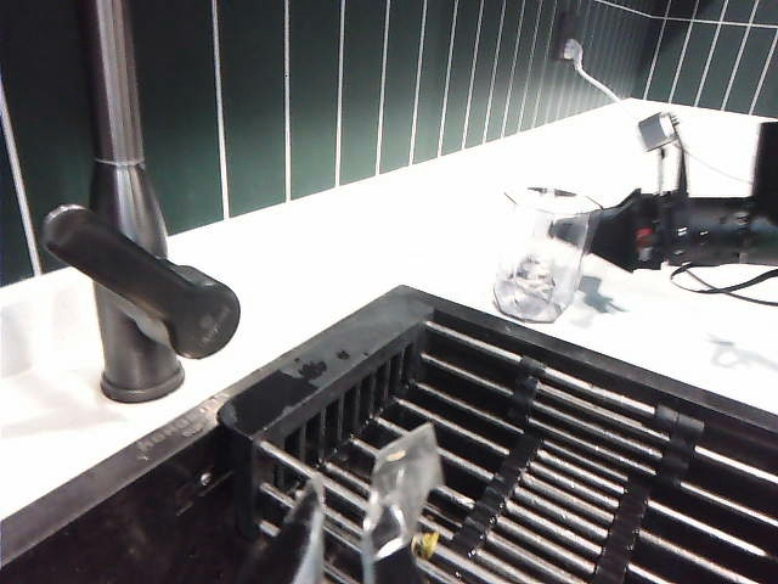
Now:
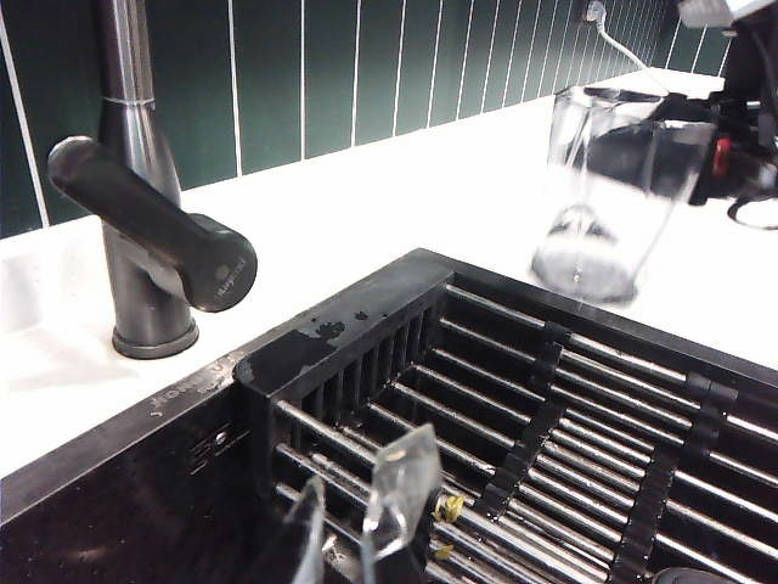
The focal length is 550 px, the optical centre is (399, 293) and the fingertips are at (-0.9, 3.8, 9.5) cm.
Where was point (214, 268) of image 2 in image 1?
[199, 318]
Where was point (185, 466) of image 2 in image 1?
[171, 507]
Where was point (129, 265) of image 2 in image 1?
[118, 314]
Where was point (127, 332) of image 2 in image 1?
[115, 377]
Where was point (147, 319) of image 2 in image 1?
[135, 364]
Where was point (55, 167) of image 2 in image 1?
[49, 234]
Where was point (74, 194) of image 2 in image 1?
[66, 257]
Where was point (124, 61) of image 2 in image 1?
[115, 126]
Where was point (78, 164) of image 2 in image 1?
[70, 230]
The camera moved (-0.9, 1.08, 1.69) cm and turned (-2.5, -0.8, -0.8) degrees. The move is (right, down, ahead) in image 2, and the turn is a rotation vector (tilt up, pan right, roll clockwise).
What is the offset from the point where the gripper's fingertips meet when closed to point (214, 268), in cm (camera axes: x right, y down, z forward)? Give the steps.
Match in image 1: (199, 318)
Lens distortion: small
With the camera's turn undone = (199, 318) rotated by (2.5, 0.8, 0.8) degrees = (208, 291)
Parallax in y = 291 − 268 = 23 px
Pixels from centre = 291 − 293 = -2 px
Depth = (focal length × move down − pixels from centre × move ahead) ÷ parallax = (550 × 1.08 − (-2) × 1.69) ÷ 23 = (594 − (-3.38)) ÷ 23 = 597.38 ÷ 23 = 26.0 cm
Right of the camera = (x − centre x) × depth ÷ focal length = (214 − 399) × 26.0 ÷ 550 = -8.7 cm
Down from the camera = (y − centre y) × depth ÷ focal length = (268 − 293) × 26.0 ÷ 550 = -1.2 cm
Offset = (right, down, depth) − fingertips = (-8.7, -1.2, 26.0) − (-0.9, 3.8, 9.5) = (-7.8, -5.0, 16.5) cm
Between the fingers? no
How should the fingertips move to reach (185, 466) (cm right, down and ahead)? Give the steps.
Match in image 1: (171, 507)
Lens distortion: small, but there's too little parallax to triangulate reliably
Estimated depth ≈ 29.3 cm
Right of the camera = (x − centre x) × depth ÷ focal length = (185 − 399) × 29.3 ÷ 550 = -11.4 cm
Down from the camera = (y − centre y) × depth ÷ focal length = (466 − 293) × 29.3 ÷ 550 = 9.2 cm
Offset = (right, down, depth) − fingertips = (-11.4, 9.2, 29.3) − (-0.9, 3.8, 9.5) = (-10.5, 5.4, 19.8) cm
Between the fingers? no
